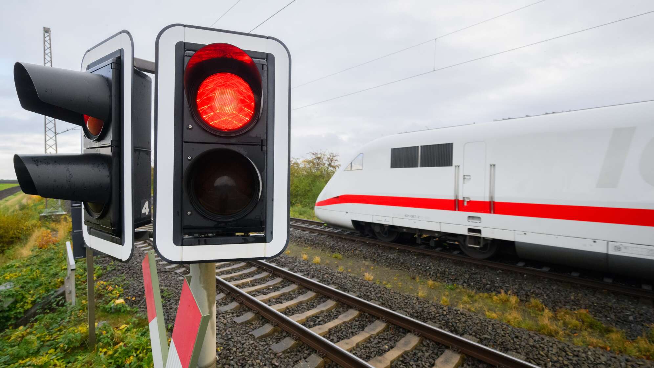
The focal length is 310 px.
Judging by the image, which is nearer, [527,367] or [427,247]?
[527,367]

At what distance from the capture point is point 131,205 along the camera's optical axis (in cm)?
122

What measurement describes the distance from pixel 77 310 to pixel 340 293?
14.5 ft

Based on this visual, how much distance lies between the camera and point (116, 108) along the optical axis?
1235 millimetres

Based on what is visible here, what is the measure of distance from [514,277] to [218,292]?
635cm

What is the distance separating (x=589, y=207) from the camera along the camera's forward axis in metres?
6.04

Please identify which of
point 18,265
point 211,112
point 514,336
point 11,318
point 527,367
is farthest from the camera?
point 18,265

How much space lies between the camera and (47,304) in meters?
5.89

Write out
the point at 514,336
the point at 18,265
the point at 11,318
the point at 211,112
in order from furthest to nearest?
the point at 18,265, the point at 11,318, the point at 514,336, the point at 211,112

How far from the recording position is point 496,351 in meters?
3.90

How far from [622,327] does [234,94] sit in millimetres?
6915

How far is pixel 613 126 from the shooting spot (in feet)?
19.5

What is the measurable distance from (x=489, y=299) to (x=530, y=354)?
82.9 inches

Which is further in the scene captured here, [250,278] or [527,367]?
[250,278]

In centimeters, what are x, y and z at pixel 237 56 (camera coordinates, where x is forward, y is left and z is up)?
(127, 36, 52)

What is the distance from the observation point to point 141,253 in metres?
8.62

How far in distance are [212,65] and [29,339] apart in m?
5.31

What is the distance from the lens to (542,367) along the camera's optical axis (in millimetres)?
3852

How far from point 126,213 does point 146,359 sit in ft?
10.9

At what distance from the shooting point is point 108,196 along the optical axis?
1.29 meters

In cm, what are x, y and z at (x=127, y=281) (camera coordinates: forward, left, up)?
(658, 419, -204)

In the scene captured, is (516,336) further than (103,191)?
Yes

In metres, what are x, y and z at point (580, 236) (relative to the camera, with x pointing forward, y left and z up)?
(6.16, -5.00, -1.04)
